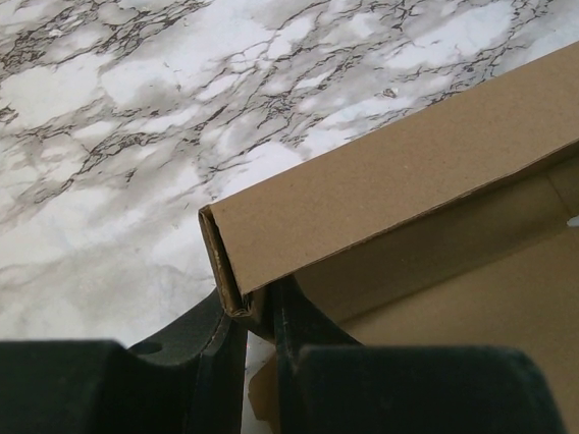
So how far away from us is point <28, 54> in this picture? about 22.5 cm
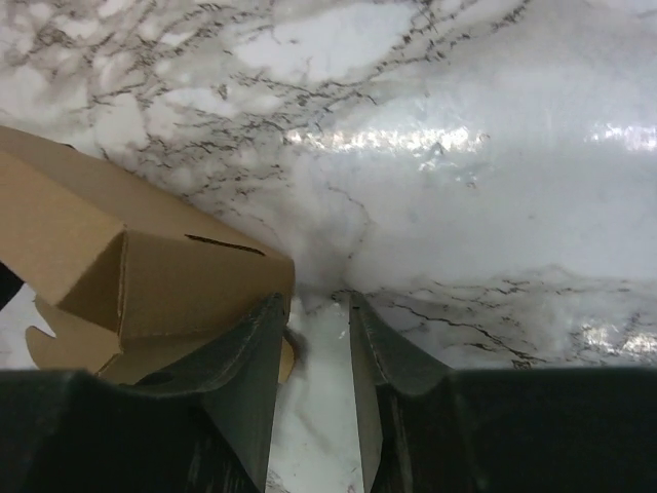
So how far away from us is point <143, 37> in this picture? about 19.3 cm
